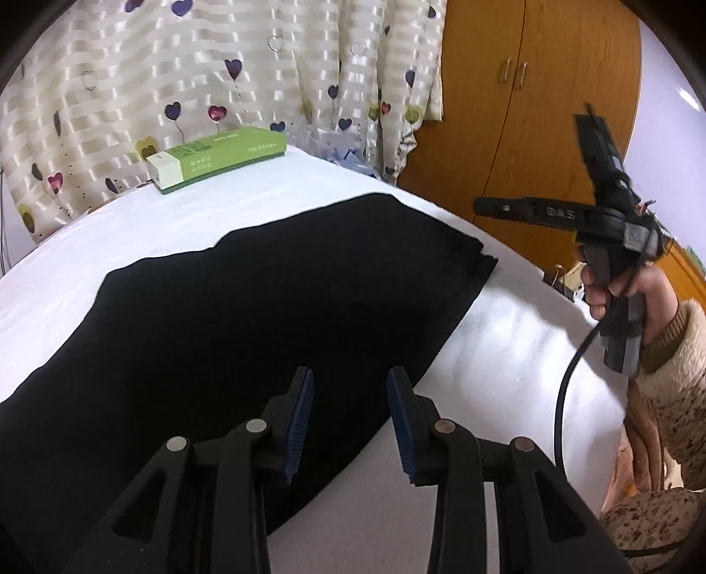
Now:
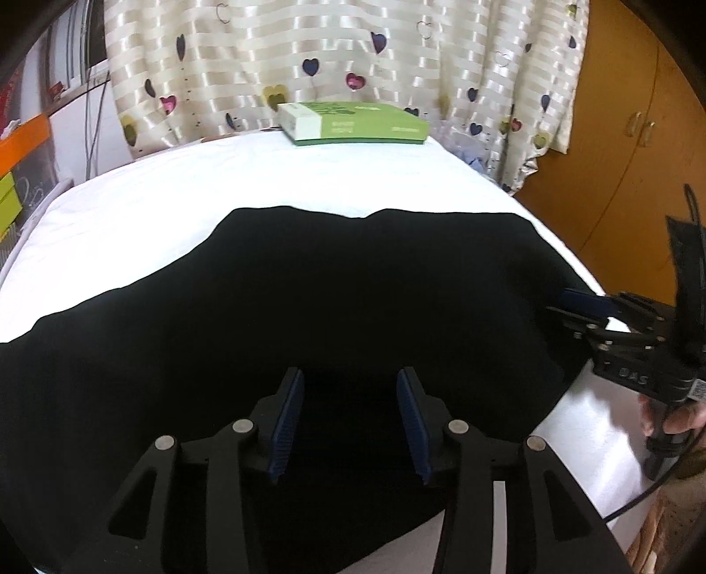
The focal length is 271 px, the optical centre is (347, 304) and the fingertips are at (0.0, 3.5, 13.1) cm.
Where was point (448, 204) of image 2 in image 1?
[300, 206]
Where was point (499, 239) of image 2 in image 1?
[360, 222]
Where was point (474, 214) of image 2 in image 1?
[326, 207]
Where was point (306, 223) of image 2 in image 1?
[161, 267]
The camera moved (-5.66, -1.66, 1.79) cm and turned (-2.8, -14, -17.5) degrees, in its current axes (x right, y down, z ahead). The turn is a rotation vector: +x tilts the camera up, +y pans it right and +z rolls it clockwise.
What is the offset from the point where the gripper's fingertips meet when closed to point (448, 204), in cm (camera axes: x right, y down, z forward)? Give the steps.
Match in image 1: (300, 206)
Lens distortion: too large to triangulate
Depth by eye ≈ 27.4 cm
Right of the camera ≈ 11.3 cm
Down from the camera ≈ -11.1 cm
From the fingertips = (right, down, depth) - fingertips = (11.3, -11.1, 27.4) - (0.0, 3.5, 13.1) = (11.3, -14.6, 14.3) cm
Between the fingers? no
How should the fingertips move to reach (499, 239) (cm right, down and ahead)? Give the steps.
Match in image 1: (360, 222)
Lens distortion: too large to triangulate
Depth by eye ≈ 23.2 cm
Right of the camera ≈ 14.9 cm
Down from the camera ≈ -6.4 cm
From the fingertips = (right, down, depth) - fingertips = (14.9, -6.4, 23.2) - (0.0, 3.5, 13.1) = (14.9, -9.9, 10.1) cm
Between the fingers? no
